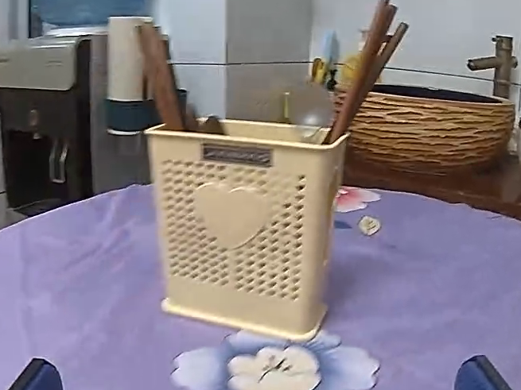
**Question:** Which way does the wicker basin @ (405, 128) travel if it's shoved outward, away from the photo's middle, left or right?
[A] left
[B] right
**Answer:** B

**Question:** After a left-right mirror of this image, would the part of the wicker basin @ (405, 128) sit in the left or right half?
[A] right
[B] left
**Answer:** B

